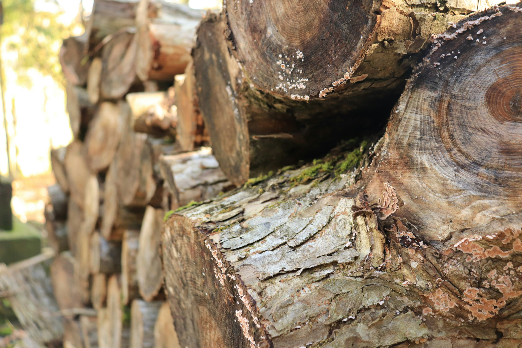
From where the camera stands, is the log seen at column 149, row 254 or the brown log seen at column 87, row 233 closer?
I'd say the log.
